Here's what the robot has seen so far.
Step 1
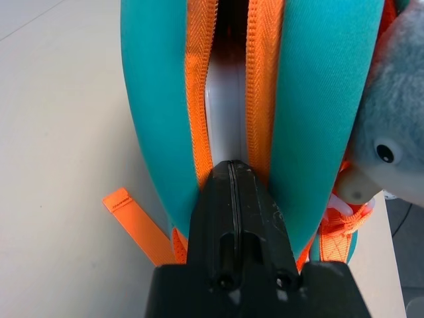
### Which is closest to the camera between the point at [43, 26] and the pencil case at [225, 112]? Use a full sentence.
When the point at [43, 26] and the pencil case at [225, 112] are compared by distance to the camera, the closer is the pencil case at [225, 112].

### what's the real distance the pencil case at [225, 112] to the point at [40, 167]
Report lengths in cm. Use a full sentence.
A straight line from the pencil case at [225, 112] to the point at [40, 167] would be 24.7cm long.

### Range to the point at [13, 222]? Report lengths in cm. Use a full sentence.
Seen from the camera, the point at [13, 222] lies at a depth of 23.0cm.

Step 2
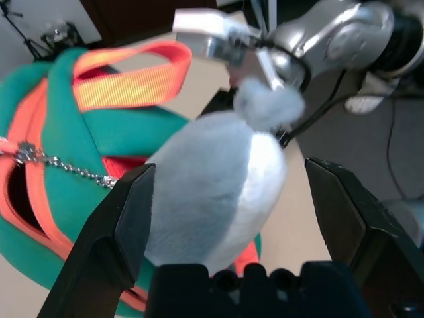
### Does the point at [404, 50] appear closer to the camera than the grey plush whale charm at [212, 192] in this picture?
No.

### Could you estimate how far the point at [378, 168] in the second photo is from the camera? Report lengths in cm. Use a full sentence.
Measured from the camera, the point at [378, 168] in the second photo is 124.1cm away.

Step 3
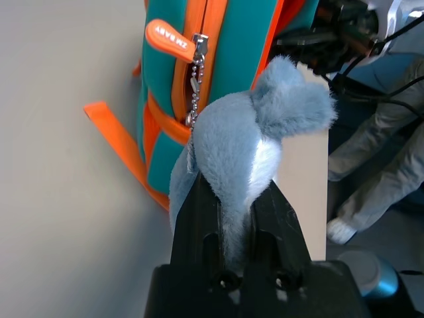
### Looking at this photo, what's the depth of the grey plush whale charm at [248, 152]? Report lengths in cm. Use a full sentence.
The distance from the camera to the grey plush whale charm at [248, 152] comes out to 9.0cm.

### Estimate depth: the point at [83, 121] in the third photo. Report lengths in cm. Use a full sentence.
The camera depth at the point at [83, 121] in the third photo is 27.7cm.

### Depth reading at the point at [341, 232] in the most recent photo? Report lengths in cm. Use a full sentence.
The point at [341, 232] in the most recent photo sits 131.8cm from the camera.

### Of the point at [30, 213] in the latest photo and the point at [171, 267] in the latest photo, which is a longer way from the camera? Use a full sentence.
Between the point at [30, 213] in the latest photo and the point at [171, 267] in the latest photo, the object deeper in the scene is the point at [30, 213] in the latest photo.

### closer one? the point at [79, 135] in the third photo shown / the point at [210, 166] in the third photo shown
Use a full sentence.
Weighing the point at [79, 135] in the third photo shown against the point at [210, 166] in the third photo shown for camera distance, the nearer is the point at [210, 166] in the third photo shown.

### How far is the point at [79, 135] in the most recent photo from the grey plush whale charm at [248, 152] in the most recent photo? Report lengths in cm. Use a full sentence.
The point at [79, 135] in the most recent photo and the grey plush whale charm at [248, 152] in the most recent photo sit about 23.0cm from each other.

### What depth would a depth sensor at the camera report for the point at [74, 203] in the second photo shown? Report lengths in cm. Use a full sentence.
The camera sees the point at [74, 203] in the second photo shown at a depth of 12.4cm.

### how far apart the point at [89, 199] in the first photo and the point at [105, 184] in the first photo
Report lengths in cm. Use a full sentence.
Taking depth into account, the point at [89, 199] in the first photo and the point at [105, 184] in the first photo are 2.2cm apart.

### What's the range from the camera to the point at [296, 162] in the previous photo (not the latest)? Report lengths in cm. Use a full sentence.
The camera depth at the point at [296, 162] in the previous photo (not the latest) is 37.2cm.

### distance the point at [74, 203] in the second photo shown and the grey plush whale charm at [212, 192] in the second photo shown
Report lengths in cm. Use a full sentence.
Going straight from the point at [74, 203] in the second photo shown to the grey plush whale charm at [212, 192] in the second photo shown covers 7.1cm.

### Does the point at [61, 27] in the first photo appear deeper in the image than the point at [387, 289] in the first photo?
Yes.

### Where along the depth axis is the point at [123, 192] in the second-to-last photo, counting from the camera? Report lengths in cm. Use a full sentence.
The point at [123, 192] in the second-to-last photo is at a depth of 9.2cm.

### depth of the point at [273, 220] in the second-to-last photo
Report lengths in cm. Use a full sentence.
The point at [273, 220] in the second-to-last photo has a depth from the camera of 33.1cm.

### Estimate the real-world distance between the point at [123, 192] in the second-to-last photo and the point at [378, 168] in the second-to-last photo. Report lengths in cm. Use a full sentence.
distance from the point at [123, 192] in the second-to-last photo to the point at [378, 168] in the second-to-last photo is roughly 141.2cm

